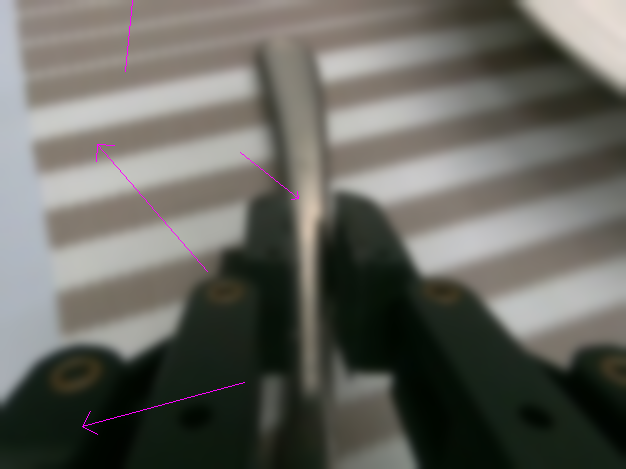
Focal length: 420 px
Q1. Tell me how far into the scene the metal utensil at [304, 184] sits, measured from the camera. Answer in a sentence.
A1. In this image, the depth of the metal utensil at [304, 184] is roughly 10.4 cm.

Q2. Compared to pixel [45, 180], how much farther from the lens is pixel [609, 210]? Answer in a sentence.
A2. The depth of pixel [609, 210] exceeds that of pixel [45, 180] by 2.4 cm.

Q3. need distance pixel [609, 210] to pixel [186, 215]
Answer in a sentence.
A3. Measured point to point, pixel [609, 210] and pixel [186, 215] are 12.5 cm apart.

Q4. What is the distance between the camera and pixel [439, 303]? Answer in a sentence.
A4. Relative to the camera, pixel [439, 303] sits at a depth of 7.2 cm.

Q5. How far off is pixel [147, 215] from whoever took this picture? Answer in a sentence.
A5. Along the camera's viewing axis, pixel [147, 215] is 11.0 cm out.

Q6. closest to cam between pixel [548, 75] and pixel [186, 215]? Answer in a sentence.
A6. The nearer to the camera, of pixel [548, 75] and pixel [186, 215], is pixel [186, 215].

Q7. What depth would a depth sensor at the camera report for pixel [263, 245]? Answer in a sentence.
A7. In camera coordinates, pixel [263, 245] has a depth of 8.1 cm.

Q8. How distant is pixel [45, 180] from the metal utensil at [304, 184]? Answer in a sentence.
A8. As the crow flies, the metal utensil at [304, 184] to pixel [45, 180] is 7.1 cm.

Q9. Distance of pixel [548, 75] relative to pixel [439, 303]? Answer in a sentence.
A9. Pixel [439, 303] and pixel [548, 75] are 11.9 cm apart.

